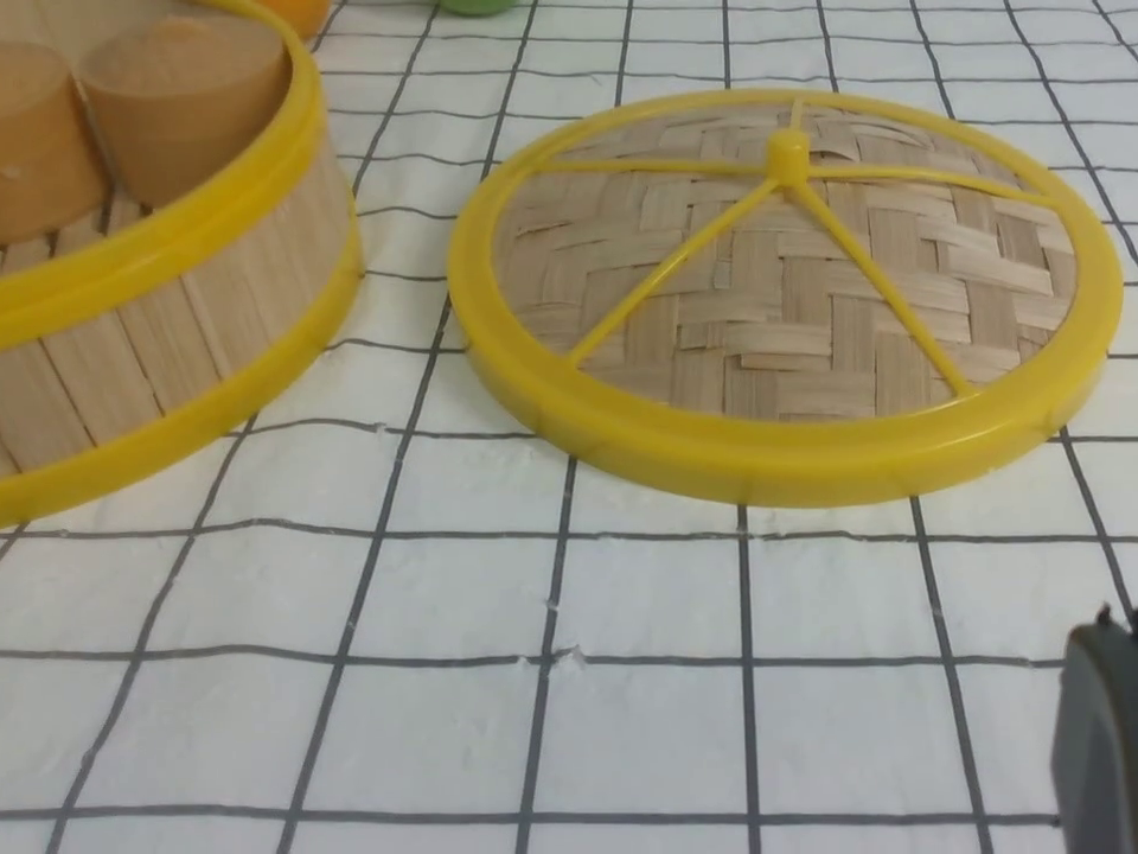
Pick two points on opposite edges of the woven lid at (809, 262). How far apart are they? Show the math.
Physical size ≈ 18.7 cm
Edge pixels: (493, 262), (1075, 262)
Size in pixels = 1075 - 493 = 582 px
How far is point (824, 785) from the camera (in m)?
0.235
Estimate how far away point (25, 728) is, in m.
0.244
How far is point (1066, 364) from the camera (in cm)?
30.9
